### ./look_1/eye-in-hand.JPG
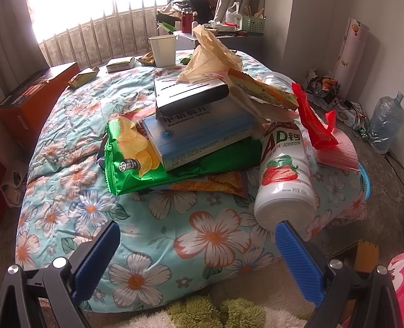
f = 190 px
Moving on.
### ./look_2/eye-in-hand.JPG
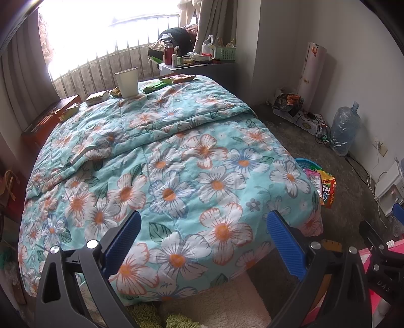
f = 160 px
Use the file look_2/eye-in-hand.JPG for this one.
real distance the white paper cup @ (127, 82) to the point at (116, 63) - 198 cm
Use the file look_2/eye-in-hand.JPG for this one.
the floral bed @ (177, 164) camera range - 24 cm
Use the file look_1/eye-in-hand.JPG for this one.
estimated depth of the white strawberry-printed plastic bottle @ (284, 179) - 17 cm
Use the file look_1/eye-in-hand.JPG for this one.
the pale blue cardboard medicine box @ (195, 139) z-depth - 22 cm
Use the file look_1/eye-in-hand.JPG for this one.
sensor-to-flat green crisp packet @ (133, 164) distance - 21 cm
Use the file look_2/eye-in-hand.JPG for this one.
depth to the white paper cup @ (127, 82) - 35 cm
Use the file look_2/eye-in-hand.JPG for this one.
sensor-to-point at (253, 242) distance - 16 cm
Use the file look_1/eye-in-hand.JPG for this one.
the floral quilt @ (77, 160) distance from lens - 27 cm
